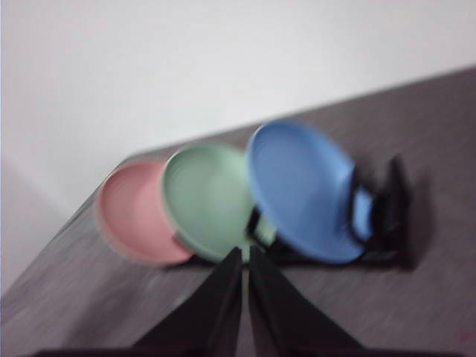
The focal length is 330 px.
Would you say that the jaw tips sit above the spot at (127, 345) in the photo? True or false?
True.

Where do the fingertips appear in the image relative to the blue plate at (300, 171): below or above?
In the image, the fingertips are below the blue plate at (300, 171).

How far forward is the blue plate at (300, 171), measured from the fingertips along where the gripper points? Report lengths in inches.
Around 12.3 inches to go.

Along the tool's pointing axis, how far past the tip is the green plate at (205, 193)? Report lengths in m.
Approx. 0.365 meters.

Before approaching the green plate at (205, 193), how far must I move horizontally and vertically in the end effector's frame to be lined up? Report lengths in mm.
It's 59 millimeters to the left and 135 millimeters down in the gripper's frame.

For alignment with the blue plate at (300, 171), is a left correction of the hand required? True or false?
False.

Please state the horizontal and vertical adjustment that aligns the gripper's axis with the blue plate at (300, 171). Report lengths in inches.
To line the gripper up with the blue plate at (300, 171) in its own frame, it should move 2.9 inches to the right and 3.2 inches down.

